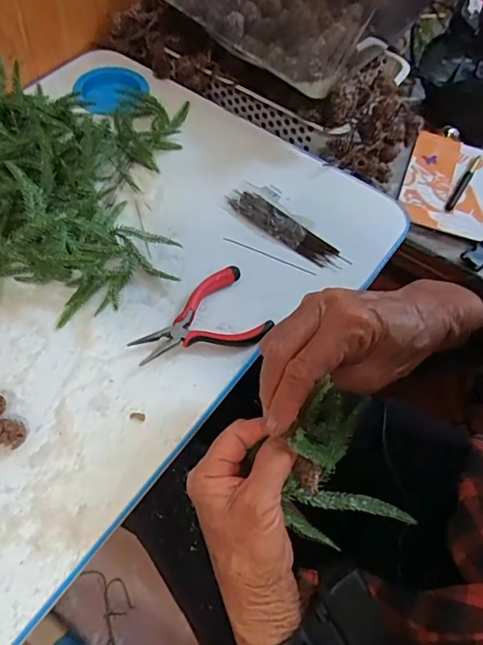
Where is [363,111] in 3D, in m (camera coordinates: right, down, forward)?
(0.140, -0.249, 0.602)

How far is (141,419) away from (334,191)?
0.33 metres

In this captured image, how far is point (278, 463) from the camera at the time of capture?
310 mm

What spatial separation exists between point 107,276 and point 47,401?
12.5 cm

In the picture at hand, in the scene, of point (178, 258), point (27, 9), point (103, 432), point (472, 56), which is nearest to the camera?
point (103, 432)

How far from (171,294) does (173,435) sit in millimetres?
139

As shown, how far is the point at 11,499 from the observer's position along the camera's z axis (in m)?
0.34

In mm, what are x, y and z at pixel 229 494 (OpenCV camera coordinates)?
(-10, 115, 315)

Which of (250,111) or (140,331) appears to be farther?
(250,111)

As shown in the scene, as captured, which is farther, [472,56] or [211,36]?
[472,56]

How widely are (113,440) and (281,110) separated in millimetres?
450

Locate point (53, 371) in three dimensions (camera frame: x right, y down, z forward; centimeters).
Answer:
(-16.8, 4.4, 40.4)

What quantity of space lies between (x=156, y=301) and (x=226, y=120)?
281 millimetres

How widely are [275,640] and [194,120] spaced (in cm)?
53.7

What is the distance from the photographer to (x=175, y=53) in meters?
0.64

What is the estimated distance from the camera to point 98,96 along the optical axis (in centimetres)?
60.5

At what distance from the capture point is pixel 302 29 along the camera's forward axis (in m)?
0.55

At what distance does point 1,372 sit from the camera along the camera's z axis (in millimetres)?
391

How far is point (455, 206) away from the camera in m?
0.70

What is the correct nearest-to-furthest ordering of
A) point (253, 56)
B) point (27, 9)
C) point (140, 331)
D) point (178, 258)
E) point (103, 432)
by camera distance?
point (103, 432) → point (140, 331) → point (178, 258) → point (253, 56) → point (27, 9)

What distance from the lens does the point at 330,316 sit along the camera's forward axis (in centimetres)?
29.9

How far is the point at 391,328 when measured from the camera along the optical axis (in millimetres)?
306

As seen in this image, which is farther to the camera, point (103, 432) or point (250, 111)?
point (250, 111)
